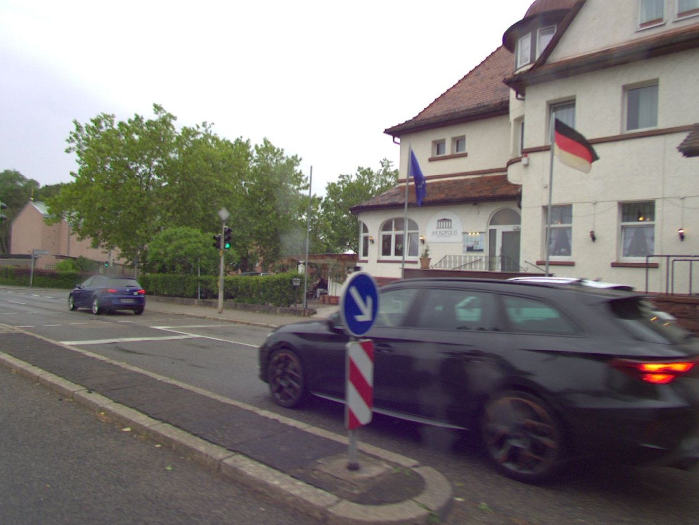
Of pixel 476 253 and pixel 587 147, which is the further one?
pixel 476 253

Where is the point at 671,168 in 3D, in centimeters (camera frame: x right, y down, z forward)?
(917, -259, 1426)

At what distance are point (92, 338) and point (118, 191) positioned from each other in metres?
22.5

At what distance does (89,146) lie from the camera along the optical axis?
2862 cm

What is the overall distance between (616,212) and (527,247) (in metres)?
2.94

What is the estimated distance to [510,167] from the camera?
62.7 ft

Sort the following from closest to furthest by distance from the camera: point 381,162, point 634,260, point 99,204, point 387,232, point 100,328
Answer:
point 100,328, point 634,260, point 387,232, point 99,204, point 381,162

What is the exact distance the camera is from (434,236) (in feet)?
66.8

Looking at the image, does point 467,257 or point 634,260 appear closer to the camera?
point 634,260

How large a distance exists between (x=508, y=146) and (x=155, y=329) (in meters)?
15.0

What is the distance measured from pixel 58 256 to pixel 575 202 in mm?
78403

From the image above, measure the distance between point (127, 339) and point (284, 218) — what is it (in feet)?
101

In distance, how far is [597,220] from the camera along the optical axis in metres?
15.6

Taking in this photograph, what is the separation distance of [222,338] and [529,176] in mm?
11492

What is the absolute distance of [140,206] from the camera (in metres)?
26.9

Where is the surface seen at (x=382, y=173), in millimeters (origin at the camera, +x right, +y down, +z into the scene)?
(3709, -9894, 56429)

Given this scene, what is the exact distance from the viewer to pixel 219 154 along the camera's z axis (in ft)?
103

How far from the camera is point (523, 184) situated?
17.3m

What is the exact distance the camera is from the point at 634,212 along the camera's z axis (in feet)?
50.5

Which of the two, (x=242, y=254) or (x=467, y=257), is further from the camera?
(x=242, y=254)

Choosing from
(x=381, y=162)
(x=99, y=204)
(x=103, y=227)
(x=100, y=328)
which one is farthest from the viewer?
(x=381, y=162)

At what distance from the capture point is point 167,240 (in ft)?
78.3

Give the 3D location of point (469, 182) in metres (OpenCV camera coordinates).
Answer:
(5.06, -3.25, 20.90)
